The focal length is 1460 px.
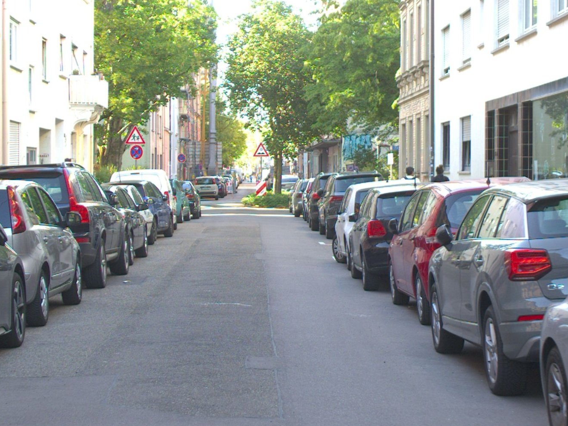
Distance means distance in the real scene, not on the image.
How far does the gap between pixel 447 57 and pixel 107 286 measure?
25487mm

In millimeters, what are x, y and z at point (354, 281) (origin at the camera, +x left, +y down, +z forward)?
(-1045, 1011, 21780)

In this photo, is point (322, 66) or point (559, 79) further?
point (322, 66)

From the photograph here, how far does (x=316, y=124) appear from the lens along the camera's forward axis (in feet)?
241

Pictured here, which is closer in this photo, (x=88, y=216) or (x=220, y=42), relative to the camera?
(x=88, y=216)

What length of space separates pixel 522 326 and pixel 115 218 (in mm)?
11391

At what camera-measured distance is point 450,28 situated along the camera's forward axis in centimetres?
4390

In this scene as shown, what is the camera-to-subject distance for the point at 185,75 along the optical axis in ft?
212

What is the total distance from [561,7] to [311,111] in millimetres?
45334

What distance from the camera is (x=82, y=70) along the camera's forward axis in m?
51.0

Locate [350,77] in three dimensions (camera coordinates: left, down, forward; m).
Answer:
(-2.72, -5.54, 60.26)

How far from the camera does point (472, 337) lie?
38.7 feet

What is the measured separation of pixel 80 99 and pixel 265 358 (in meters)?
39.1

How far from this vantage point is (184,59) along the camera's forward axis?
64399mm

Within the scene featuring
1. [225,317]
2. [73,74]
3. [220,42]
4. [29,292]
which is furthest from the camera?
[220,42]

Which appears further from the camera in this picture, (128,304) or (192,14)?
(192,14)

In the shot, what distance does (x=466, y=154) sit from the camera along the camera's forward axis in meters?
40.1

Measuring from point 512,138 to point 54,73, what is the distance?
1679 centimetres

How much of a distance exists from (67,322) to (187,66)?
5120 cm

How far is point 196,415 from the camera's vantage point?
9260 mm

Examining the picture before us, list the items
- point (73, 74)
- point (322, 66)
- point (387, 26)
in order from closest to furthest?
point (73, 74)
point (387, 26)
point (322, 66)

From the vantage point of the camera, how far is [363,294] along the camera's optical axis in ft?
64.4

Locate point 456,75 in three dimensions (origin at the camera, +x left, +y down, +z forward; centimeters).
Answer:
(-504, -398, 4281)
